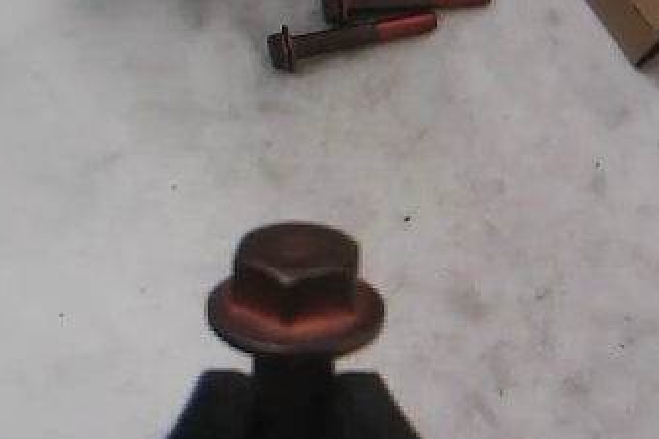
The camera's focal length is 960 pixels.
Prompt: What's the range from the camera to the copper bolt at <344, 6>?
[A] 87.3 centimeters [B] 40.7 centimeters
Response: [B] 40.7 centimeters

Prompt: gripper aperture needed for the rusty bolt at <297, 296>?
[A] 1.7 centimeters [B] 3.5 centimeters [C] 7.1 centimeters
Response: [A] 1.7 centimeters

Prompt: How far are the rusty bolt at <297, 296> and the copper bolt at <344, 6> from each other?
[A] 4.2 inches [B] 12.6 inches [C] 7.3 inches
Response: [B] 12.6 inches

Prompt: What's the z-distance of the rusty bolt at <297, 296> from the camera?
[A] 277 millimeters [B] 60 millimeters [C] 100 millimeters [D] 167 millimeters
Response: [C] 100 millimeters

